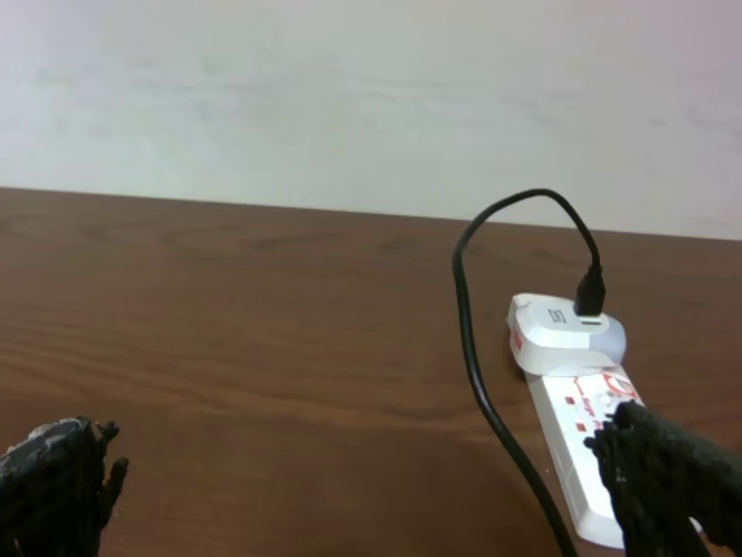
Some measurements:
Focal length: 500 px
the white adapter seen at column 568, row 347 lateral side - Right
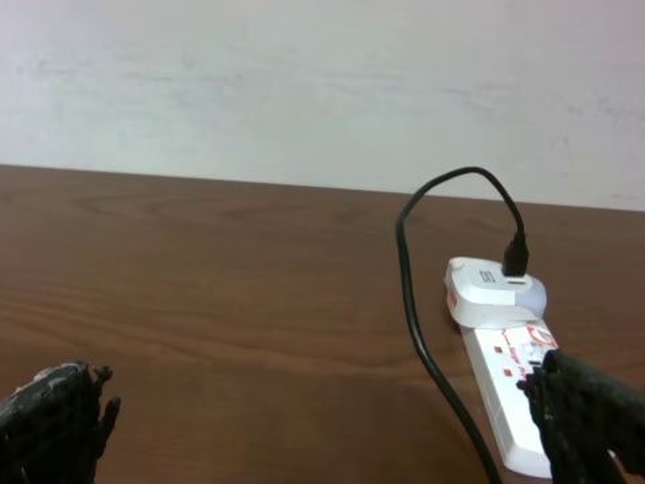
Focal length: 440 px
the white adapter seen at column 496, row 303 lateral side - Right
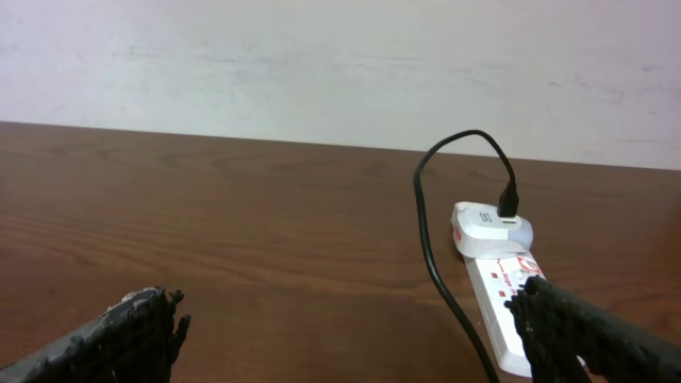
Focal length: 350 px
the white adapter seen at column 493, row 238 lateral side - Right
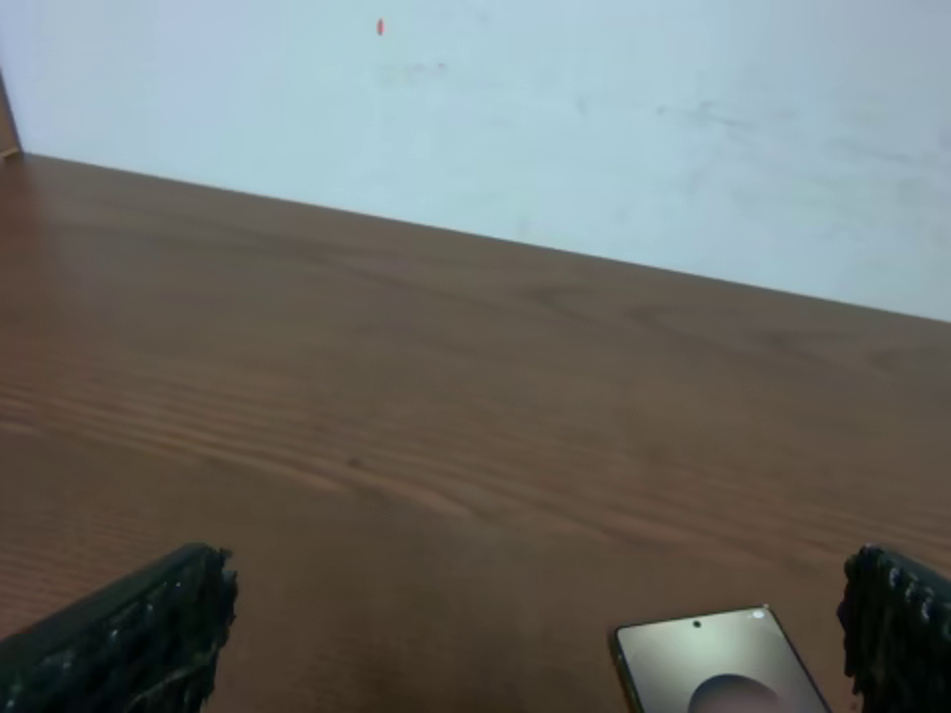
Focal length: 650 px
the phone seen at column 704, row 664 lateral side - Right
